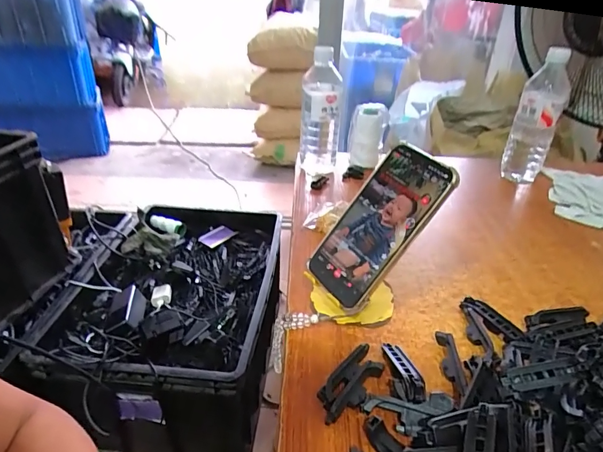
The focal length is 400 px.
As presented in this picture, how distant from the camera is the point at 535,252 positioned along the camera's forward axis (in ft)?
1.85

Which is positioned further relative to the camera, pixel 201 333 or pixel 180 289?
pixel 180 289

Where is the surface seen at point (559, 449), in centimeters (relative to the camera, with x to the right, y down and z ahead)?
(18.9, 16.3, 29.5)

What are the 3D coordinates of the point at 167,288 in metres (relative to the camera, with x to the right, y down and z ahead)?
(-0.314, 0.147, 0.946)

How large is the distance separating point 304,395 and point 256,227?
0.87m

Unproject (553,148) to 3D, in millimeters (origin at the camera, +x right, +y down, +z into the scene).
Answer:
(686, -212, 1100)

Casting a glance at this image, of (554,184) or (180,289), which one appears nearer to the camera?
(554,184)

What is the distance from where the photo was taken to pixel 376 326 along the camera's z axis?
0.42m

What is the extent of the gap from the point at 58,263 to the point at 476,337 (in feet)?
2.88

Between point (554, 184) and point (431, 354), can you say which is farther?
point (554, 184)

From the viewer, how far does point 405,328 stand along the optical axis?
1.385 feet

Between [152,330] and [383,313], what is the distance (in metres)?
0.51

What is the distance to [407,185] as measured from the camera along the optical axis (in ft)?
1.31

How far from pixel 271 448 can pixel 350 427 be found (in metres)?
0.66

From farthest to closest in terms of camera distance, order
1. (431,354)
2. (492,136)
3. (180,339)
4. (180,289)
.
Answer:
(492,136) → (180,289) → (180,339) → (431,354)

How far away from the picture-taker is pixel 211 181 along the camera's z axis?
206.9 centimetres

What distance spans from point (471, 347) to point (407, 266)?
0.425 feet

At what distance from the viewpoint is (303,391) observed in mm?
351

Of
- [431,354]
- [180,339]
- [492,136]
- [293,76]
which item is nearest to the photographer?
[431,354]

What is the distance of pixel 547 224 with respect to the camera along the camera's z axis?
0.64 metres

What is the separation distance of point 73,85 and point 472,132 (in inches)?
81.61

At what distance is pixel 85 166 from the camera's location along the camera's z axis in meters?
2.38

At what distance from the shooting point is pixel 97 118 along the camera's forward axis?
2.28 meters
